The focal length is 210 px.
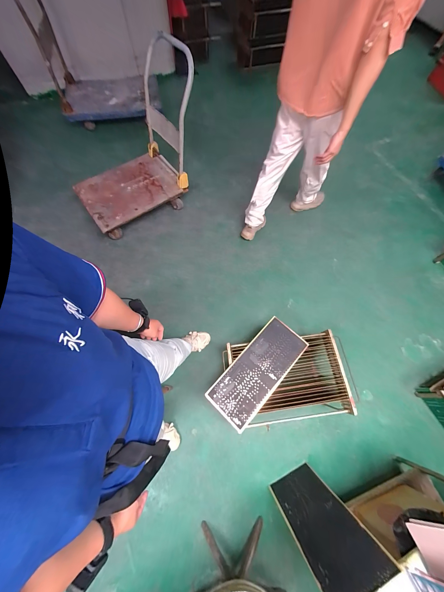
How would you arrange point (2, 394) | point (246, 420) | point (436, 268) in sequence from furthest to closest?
point (436, 268)
point (246, 420)
point (2, 394)

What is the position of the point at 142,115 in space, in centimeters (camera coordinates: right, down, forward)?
(-72.8, -164.9, 194.5)

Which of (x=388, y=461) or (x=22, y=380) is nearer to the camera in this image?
(x=22, y=380)

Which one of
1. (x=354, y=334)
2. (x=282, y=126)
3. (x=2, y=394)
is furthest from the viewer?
(x=354, y=334)

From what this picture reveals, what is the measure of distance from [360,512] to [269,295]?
1.062 m

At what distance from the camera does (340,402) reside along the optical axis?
1050 millimetres

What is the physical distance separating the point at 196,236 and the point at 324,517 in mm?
1593

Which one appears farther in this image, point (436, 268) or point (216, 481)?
point (436, 268)

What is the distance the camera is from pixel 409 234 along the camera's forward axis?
1.663m

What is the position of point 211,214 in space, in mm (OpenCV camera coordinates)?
(-79, -614, 1607)

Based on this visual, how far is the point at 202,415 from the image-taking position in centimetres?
114.7

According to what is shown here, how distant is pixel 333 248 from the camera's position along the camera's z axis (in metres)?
1.594

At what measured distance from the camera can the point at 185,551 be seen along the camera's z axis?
3.110ft

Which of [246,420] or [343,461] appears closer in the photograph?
[246,420]

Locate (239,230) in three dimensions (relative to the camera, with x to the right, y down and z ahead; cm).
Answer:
(13.2, -49.3, 160.1)

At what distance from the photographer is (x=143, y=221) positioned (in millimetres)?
1596

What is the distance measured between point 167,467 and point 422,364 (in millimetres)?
1522

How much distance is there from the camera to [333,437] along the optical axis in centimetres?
113.0

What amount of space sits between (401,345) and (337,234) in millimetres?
880

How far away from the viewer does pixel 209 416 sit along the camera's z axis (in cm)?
114.6

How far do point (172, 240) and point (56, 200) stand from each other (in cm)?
95.5

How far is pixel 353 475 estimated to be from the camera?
1.066m

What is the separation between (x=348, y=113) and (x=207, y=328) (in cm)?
121.6
